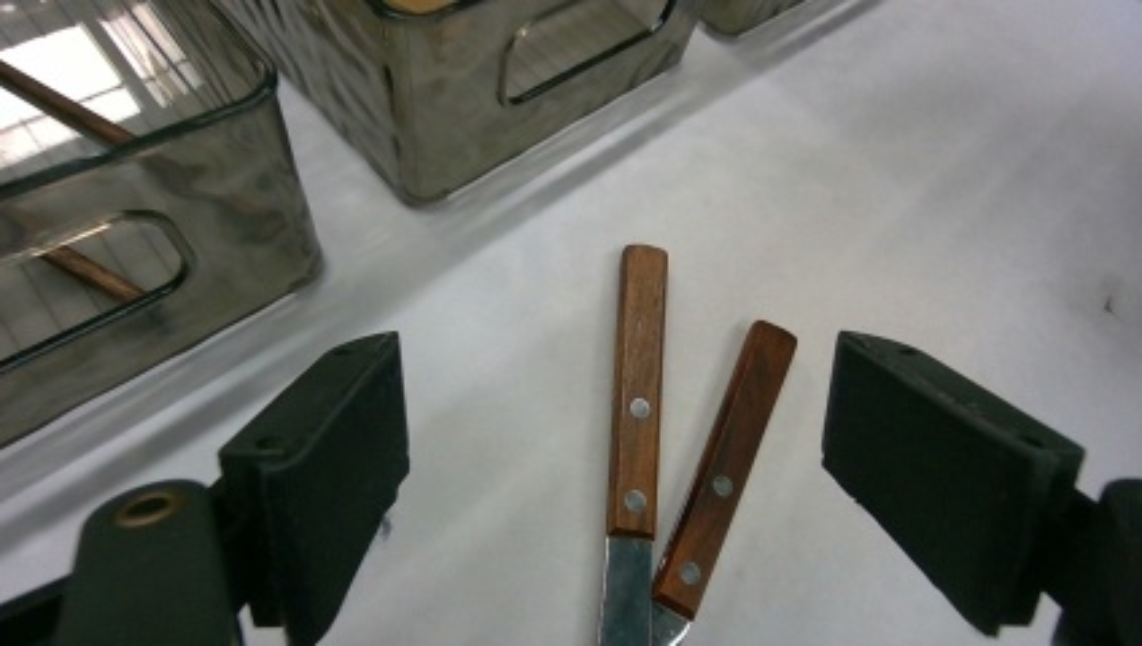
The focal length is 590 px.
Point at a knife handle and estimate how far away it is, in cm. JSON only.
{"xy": [682, 571], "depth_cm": 15.9}
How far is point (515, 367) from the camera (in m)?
0.19
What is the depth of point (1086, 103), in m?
0.31
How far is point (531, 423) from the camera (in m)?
0.18
